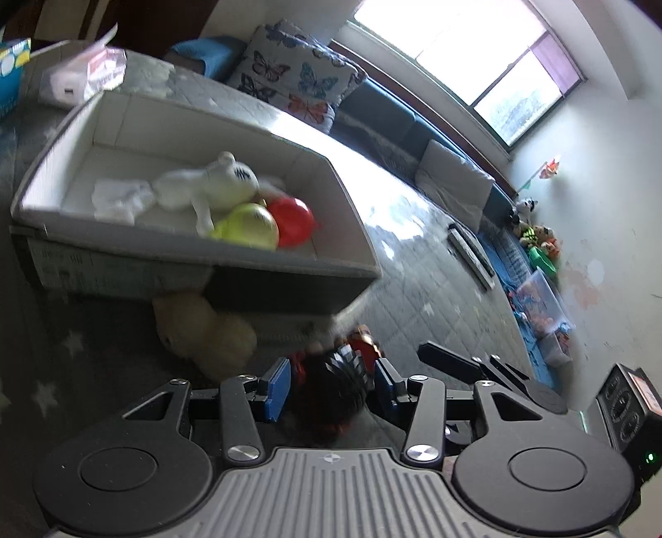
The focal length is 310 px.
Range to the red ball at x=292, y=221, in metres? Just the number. 0.277
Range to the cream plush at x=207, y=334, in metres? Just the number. 0.173
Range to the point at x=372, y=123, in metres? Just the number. 1.713
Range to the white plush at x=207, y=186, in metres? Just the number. 0.242
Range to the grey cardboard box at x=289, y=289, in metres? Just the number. 0.223
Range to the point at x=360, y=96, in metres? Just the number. 1.584
